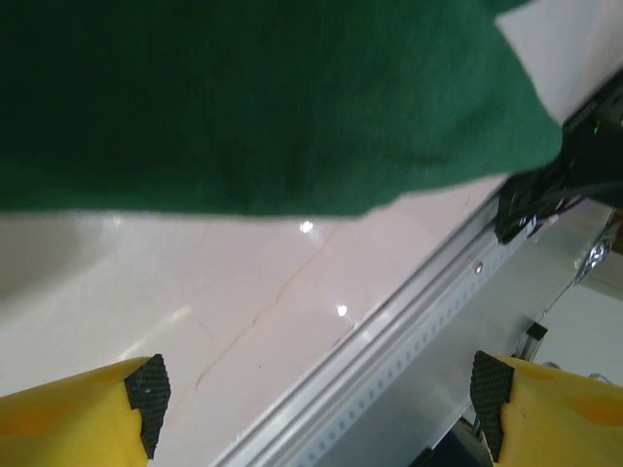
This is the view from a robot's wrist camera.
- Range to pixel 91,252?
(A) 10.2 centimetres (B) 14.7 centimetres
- (A) 10.2 centimetres
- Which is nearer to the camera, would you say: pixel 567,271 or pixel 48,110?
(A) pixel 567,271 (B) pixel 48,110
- (B) pixel 48,110
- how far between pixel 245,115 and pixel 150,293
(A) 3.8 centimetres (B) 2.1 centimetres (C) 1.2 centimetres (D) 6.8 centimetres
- (D) 6.8 centimetres
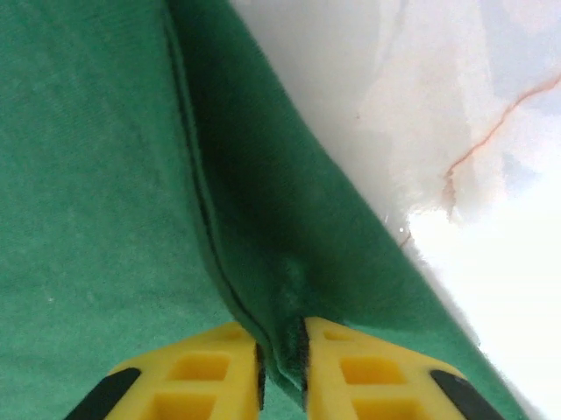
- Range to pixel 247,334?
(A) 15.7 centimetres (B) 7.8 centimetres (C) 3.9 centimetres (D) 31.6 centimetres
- (B) 7.8 centimetres
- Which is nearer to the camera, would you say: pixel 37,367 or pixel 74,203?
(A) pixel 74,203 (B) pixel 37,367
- (A) pixel 74,203
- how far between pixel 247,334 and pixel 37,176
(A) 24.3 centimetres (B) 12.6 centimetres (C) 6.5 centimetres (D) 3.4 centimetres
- (C) 6.5 centimetres
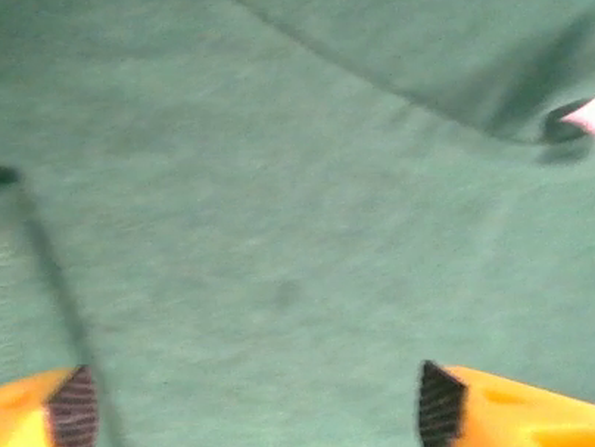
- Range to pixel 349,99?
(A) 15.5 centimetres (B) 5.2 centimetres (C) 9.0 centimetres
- (A) 15.5 centimetres
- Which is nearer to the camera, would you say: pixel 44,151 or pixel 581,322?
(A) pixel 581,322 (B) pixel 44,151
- (B) pixel 44,151
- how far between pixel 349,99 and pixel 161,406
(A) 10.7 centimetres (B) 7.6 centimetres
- (A) 10.7 centimetres
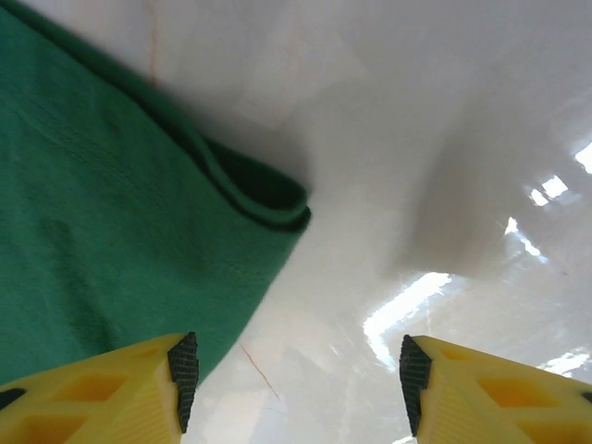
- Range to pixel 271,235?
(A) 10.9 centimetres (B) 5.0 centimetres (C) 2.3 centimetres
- (A) 10.9 centimetres
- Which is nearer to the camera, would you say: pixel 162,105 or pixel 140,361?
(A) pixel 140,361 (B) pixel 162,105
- (A) pixel 140,361
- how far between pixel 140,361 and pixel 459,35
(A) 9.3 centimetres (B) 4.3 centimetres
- (A) 9.3 centimetres
